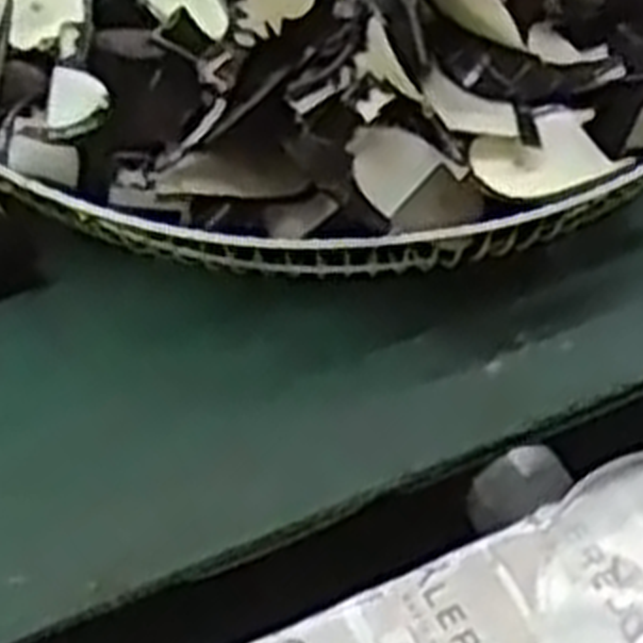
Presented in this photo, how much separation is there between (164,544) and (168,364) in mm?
90

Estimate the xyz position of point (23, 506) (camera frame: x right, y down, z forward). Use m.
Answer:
(-0.113, 0.070, 0.570)

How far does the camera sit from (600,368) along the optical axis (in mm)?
603

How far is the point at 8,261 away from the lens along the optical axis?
0.640 metres

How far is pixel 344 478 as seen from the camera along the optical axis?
1.885ft

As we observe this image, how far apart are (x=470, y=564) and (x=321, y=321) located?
0.476 feet

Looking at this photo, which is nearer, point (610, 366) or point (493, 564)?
point (493, 564)

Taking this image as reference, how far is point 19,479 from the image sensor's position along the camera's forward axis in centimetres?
57.8

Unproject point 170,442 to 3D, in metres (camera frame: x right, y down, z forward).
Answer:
(-0.060, 0.048, 0.592)

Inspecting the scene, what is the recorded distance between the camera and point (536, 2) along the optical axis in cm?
61.2

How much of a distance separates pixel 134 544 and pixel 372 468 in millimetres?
95

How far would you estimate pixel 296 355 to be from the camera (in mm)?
622

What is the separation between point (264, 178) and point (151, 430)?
0.368 ft

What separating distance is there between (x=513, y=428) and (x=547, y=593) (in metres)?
0.084

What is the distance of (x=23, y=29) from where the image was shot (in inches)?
26.10

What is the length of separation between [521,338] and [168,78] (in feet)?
0.599

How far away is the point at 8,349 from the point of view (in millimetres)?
625

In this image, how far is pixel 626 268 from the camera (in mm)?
639

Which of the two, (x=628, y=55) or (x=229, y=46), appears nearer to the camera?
(x=229, y=46)

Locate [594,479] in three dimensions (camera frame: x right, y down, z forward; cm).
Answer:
(10.3, 6.0, 54.5)
